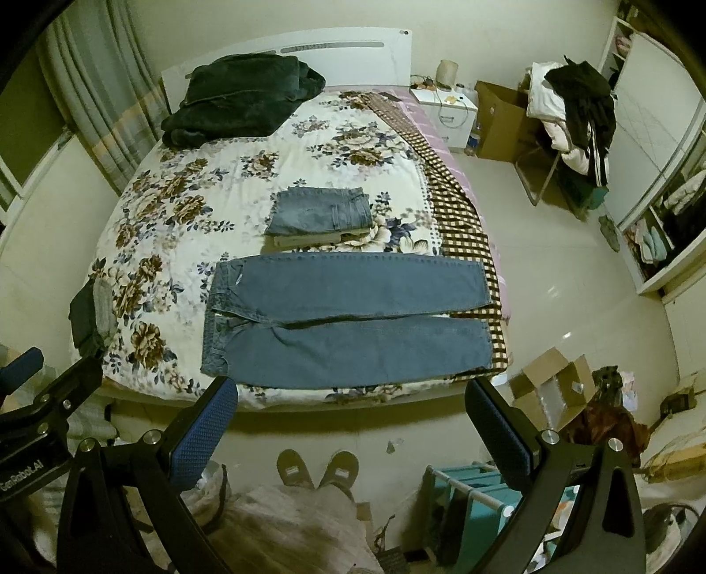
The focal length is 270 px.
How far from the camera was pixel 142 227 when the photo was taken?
0.884 metres

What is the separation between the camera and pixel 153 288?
776 mm

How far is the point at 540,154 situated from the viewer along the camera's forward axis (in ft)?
5.282

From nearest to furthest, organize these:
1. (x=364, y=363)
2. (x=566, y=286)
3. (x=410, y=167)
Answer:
1. (x=364, y=363)
2. (x=410, y=167)
3. (x=566, y=286)

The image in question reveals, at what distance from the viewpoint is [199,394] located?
2.225 ft

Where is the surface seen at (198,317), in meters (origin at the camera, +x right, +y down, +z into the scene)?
(-0.470, 0.055, 0.740)

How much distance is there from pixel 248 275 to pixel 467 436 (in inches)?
42.96

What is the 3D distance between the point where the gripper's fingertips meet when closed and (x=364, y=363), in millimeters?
587

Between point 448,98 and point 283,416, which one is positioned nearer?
point 283,416

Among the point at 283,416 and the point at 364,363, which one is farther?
the point at 283,416

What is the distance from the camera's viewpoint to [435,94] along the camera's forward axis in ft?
4.747

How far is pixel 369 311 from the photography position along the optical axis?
2.429ft

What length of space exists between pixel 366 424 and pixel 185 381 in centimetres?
71.9

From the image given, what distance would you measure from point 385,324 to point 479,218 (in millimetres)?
530

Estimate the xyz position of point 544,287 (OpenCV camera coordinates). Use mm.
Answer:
(1180, -75, 1358)

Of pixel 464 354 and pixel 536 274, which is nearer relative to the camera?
pixel 464 354

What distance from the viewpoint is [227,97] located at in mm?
1055

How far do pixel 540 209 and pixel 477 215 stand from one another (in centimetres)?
131.8

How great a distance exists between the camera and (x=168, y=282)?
0.786 meters

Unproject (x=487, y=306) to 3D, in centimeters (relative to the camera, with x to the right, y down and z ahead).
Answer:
(40.6, 2.2, 74.3)

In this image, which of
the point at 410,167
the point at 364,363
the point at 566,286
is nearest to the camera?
the point at 364,363

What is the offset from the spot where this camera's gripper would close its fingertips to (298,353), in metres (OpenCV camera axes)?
(-0.144, 0.109, 0.578)

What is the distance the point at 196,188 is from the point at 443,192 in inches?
40.06

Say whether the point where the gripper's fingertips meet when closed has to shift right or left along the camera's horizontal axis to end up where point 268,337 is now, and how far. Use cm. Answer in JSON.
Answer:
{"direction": "left", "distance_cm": 23.0}

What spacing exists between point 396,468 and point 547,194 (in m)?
2.270

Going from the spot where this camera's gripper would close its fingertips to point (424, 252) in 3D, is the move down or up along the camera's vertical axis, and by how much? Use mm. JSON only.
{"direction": "up", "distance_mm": 180}

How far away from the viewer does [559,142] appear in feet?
3.652
